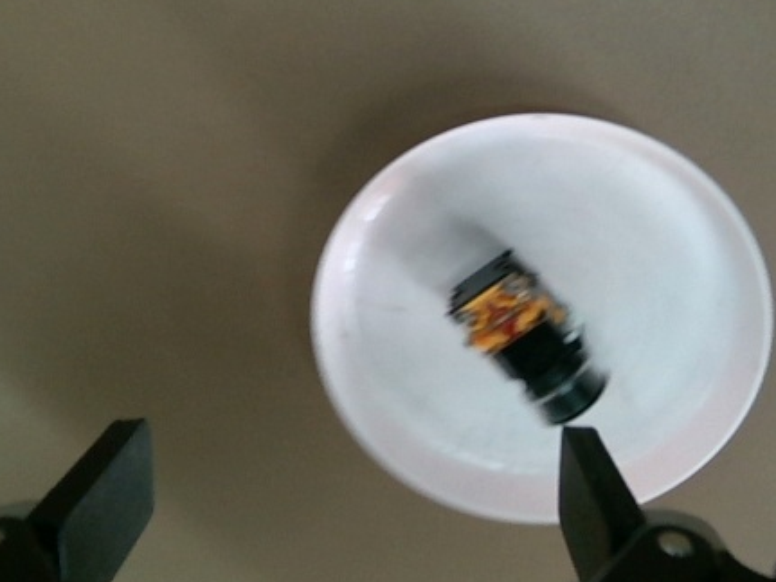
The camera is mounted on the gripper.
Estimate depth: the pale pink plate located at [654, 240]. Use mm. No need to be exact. 282 millimetres.
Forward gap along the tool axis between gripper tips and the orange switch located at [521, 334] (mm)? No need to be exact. 108 millimetres.
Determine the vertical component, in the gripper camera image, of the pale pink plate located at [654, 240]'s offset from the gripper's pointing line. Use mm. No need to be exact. Up: 25 millimetres.
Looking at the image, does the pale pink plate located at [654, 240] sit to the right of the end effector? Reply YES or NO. YES.
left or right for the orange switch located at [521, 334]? Right.
